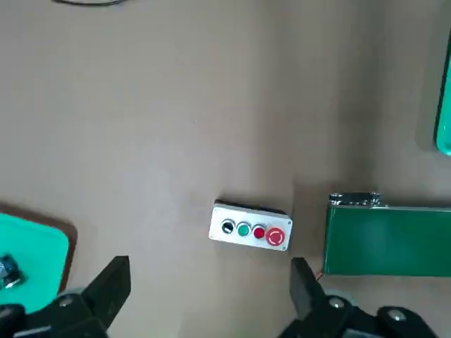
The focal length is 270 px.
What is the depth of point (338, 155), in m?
0.625
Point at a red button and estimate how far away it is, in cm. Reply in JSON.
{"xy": [275, 236], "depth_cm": 56.0}
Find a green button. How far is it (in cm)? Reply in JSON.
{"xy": [243, 229], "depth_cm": 56.6}
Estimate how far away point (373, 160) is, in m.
0.629
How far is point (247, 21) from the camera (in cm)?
58.2
